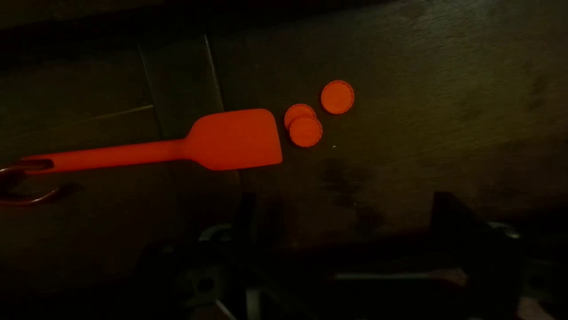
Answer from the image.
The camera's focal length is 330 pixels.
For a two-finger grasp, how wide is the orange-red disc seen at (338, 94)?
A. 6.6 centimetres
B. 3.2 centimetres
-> B. 3.2 centimetres
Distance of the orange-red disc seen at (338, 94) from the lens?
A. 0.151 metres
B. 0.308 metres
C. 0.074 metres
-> B. 0.308 metres
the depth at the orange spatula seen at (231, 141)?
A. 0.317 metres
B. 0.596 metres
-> A. 0.317 metres
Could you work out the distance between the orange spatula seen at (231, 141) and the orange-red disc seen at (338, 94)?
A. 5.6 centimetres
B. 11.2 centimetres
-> B. 11.2 centimetres
